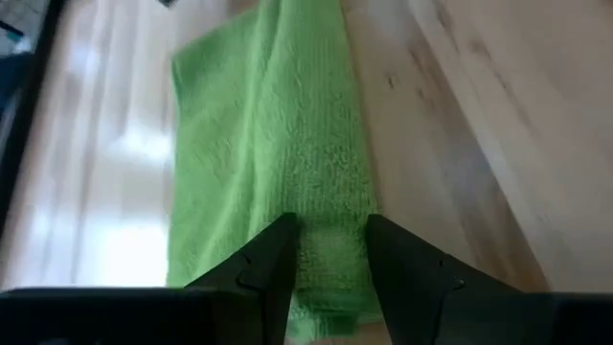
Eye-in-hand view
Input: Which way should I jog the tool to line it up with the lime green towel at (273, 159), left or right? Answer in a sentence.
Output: Relative to my fingers, the lime green towel at (273, 159) is on my left.
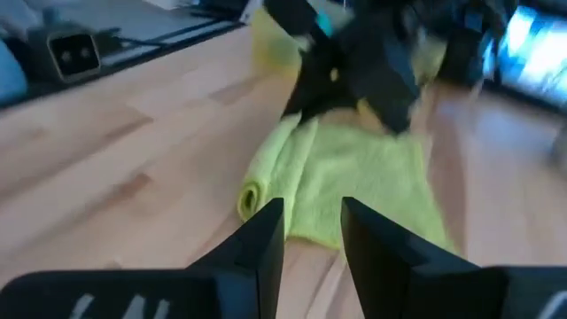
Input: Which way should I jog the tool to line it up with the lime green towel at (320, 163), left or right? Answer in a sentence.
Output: Relative to my fingers, the lime green towel at (320, 163) is on my right.
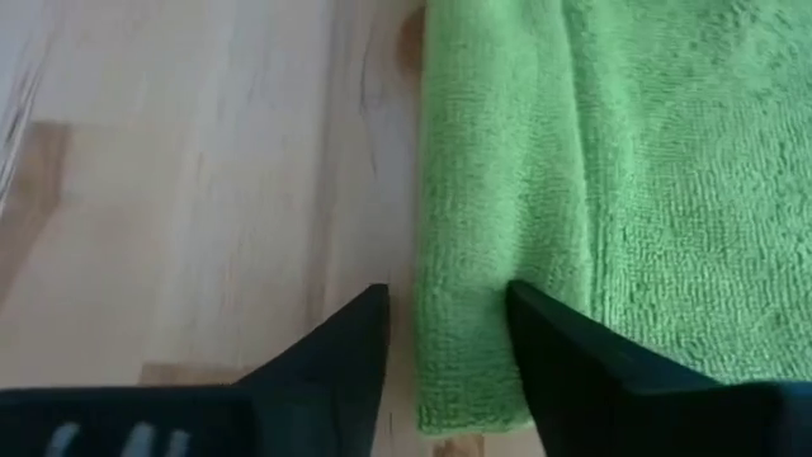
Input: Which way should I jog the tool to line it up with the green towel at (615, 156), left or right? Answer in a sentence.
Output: Relative to my fingers, the green towel at (615, 156) is on my right.
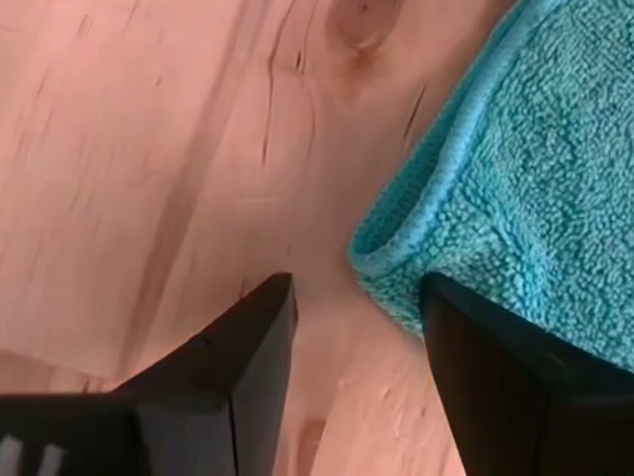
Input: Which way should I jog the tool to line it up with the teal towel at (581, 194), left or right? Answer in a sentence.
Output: Relative to my fingers, the teal towel at (581, 194) is on my right.
